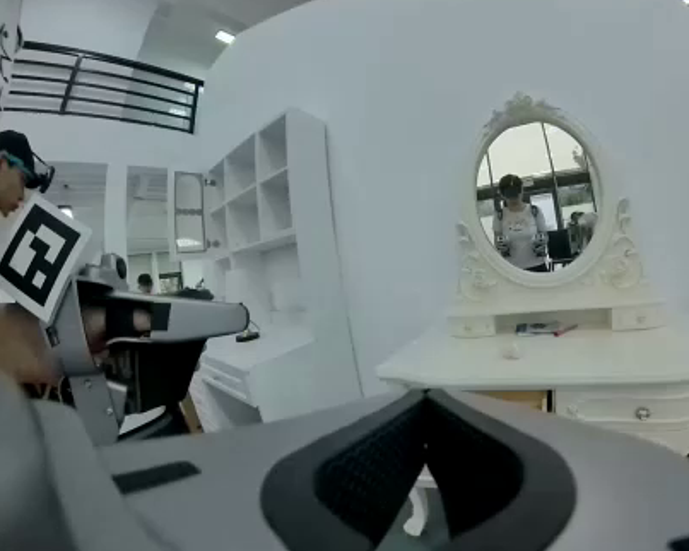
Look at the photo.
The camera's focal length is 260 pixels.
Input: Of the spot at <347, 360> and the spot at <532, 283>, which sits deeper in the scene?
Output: The spot at <347, 360> is farther.
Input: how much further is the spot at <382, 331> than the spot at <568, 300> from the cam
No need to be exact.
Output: I'd say 25 inches.
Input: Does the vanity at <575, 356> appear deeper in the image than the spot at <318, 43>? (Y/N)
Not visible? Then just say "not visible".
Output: N
